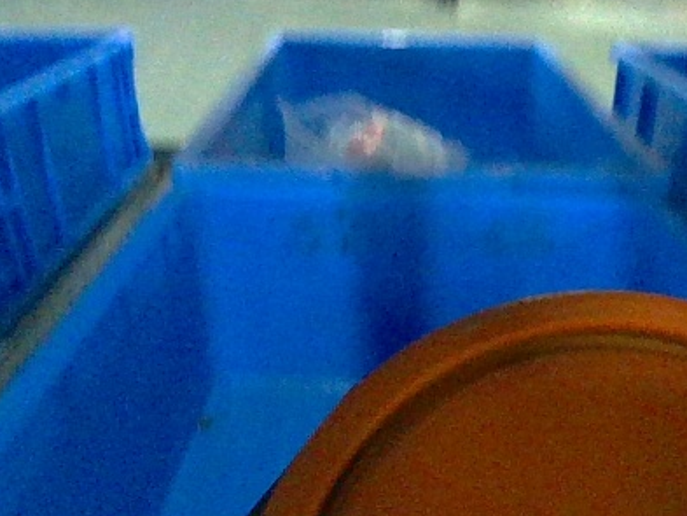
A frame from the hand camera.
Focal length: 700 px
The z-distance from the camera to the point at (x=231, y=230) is 47.7 centimeters.
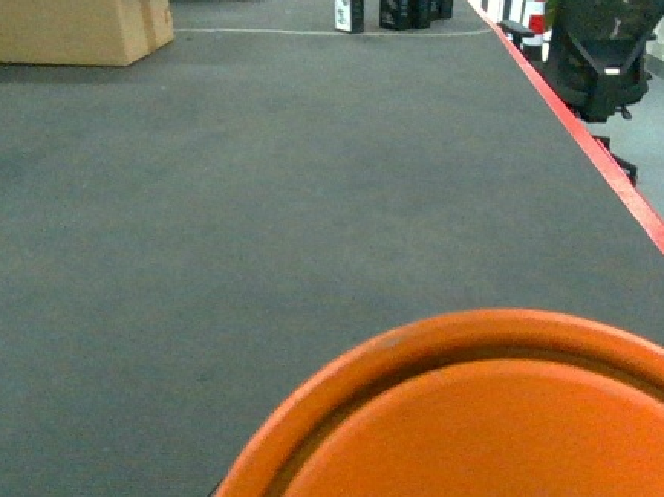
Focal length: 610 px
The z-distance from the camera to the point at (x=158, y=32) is 133.5 centimeters.
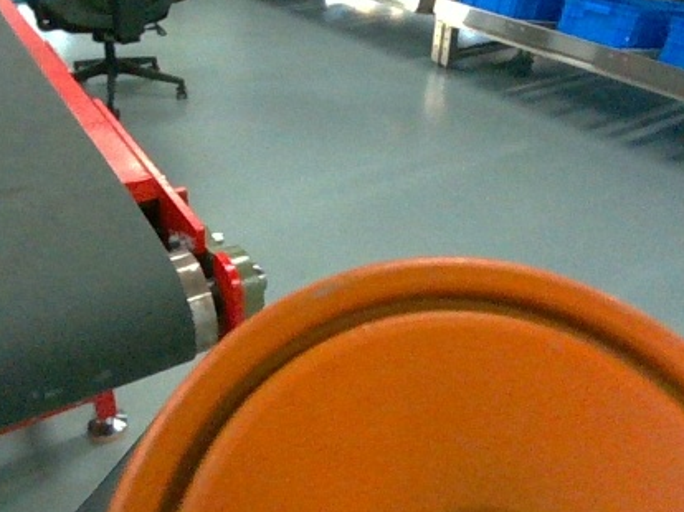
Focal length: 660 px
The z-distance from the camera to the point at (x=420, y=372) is 9.6 centimeters.
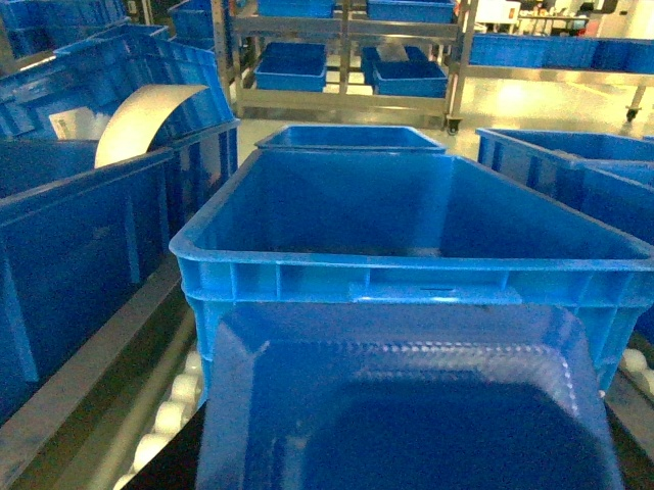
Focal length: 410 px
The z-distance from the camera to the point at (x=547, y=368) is 7.1 centimeters.
